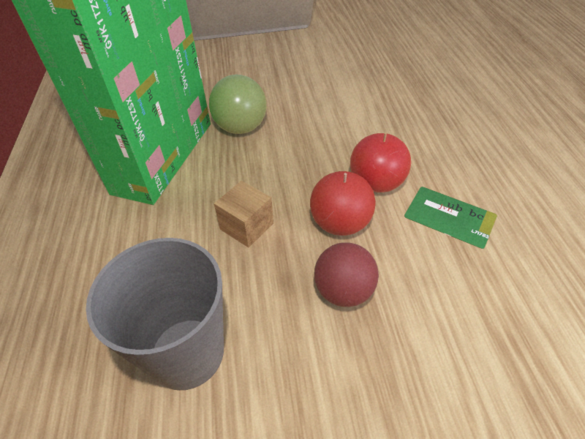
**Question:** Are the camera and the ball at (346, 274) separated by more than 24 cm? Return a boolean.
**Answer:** True

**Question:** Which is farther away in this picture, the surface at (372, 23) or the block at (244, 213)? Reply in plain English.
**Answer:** The surface at (372, 23) lies farther out.

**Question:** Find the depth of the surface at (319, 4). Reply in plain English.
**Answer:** It's 80.5 cm away.

